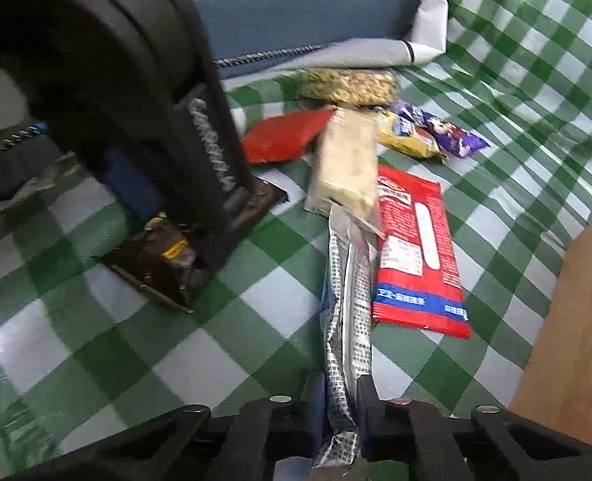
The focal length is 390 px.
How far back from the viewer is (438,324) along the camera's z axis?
8.47 inches

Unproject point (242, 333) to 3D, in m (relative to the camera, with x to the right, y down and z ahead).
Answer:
(-0.026, 0.045, 0.190)

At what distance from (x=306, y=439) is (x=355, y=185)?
180mm

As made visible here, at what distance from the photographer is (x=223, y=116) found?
10.2cm

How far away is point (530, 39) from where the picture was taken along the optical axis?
40.9cm

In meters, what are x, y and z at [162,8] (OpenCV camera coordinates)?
(-0.029, -0.050, 0.071)

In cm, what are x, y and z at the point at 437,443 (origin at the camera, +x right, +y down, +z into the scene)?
(2.8, 4.0, 6.9)

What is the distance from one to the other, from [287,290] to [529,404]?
147 mm

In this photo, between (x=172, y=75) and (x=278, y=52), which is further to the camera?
(x=278, y=52)

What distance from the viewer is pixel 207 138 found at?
10.3 cm

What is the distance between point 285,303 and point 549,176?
0.355 metres

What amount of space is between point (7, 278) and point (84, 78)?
5.21 inches

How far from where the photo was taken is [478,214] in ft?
0.982

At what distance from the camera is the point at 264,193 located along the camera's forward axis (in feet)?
0.770

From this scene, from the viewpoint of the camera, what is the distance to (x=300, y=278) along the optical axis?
220 mm

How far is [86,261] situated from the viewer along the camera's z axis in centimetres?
18.2

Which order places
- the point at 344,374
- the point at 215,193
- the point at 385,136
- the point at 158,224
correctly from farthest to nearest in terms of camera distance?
the point at 385,136 > the point at 158,224 > the point at 344,374 > the point at 215,193

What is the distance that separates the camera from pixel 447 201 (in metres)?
0.300

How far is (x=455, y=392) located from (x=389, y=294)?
0.220 ft

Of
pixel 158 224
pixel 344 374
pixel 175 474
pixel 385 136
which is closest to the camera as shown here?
pixel 175 474

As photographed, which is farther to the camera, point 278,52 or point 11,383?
point 278,52

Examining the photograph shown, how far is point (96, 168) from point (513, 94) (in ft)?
1.683

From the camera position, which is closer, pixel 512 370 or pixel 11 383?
pixel 11 383
